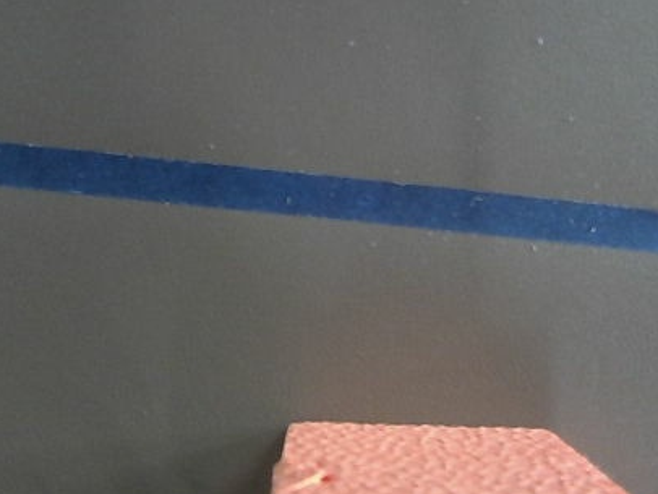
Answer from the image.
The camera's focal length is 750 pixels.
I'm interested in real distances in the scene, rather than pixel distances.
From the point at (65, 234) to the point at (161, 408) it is 4.5 centimeters.
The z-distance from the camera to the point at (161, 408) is 17.1 centimeters.
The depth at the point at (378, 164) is 17.2 centimeters.
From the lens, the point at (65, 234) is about 17.1 centimeters away.
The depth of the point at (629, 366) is 17.2 centimeters.
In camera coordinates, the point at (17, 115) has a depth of 17.1 centimeters.
